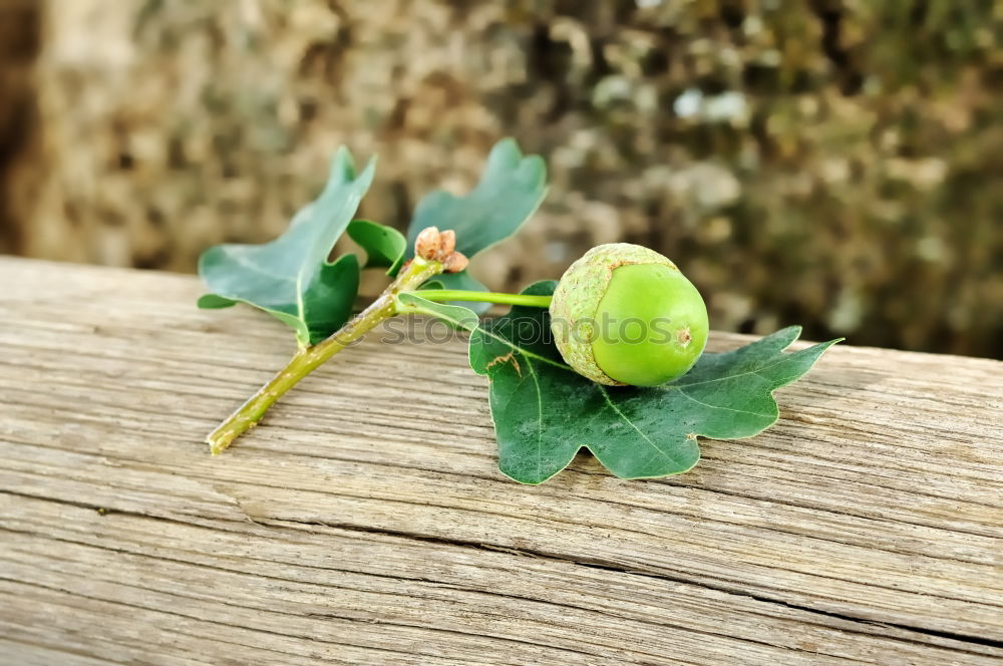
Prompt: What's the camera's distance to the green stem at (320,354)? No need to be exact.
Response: 14 centimetres

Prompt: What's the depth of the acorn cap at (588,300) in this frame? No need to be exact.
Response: 12 centimetres

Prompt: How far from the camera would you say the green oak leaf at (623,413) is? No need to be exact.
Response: 13 centimetres

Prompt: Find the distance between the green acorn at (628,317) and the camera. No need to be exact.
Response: 12 centimetres

